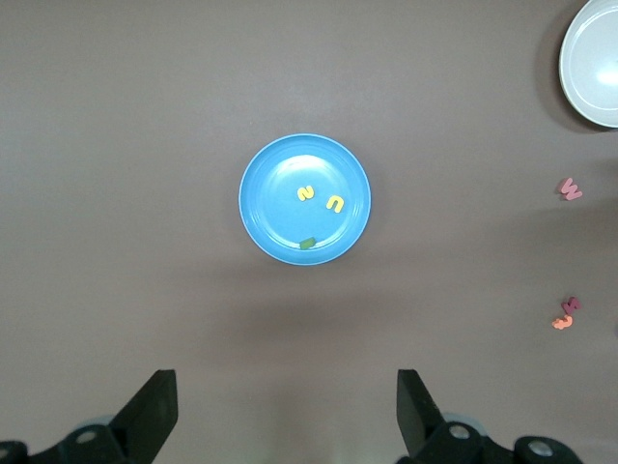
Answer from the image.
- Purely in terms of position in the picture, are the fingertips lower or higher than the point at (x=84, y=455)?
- higher
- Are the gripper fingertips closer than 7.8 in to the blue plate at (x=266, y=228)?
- no
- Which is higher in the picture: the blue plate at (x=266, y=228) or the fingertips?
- the blue plate at (x=266, y=228)
